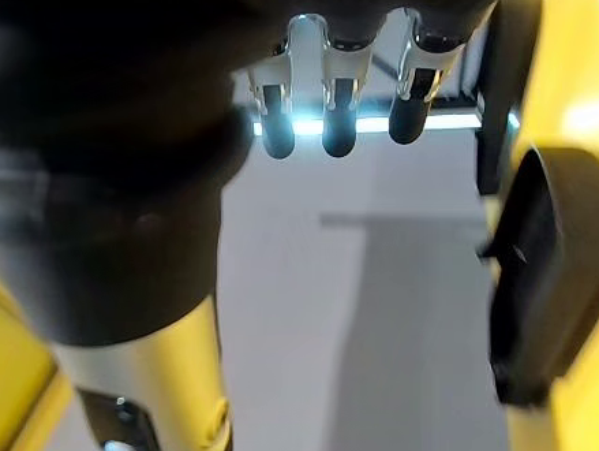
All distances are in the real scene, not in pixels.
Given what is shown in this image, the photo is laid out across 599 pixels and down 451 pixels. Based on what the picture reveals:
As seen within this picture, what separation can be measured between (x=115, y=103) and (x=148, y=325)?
3.5 centimetres

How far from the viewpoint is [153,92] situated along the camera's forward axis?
4.9 centimetres

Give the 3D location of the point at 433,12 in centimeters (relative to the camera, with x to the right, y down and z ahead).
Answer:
(2.4, -3.9, 7.3)

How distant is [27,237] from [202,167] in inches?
0.91

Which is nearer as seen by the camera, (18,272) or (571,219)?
(18,272)

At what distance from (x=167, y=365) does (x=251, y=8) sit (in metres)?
0.058

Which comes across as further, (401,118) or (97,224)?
(401,118)

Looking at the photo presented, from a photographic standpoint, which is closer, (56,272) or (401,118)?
(56,272)

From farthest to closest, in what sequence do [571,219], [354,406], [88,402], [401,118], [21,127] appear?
1. [354,406]
2. [571,219]
3. [401,118]
4. [88,402]
5. [21,127]

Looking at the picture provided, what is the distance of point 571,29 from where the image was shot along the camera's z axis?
0.455 meters

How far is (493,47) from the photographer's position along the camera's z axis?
598 millimetres

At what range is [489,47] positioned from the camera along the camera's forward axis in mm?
611

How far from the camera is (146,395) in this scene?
0.075 meters

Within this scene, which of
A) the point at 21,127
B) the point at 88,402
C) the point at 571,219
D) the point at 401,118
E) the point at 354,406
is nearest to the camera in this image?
the point at 21,127

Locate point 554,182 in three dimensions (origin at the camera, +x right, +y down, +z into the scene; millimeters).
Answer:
(197, -33, 313)

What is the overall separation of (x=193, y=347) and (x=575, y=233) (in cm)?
31.6

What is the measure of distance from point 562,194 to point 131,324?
0.332 metres

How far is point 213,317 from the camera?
0.077 metres

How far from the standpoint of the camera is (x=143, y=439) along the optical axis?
83 mm

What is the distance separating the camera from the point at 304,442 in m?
0.802

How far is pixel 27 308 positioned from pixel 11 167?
22 mm

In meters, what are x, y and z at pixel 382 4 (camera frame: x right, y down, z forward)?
(0.014, -0.037, 0.068)

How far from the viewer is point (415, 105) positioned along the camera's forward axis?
149 millimetres
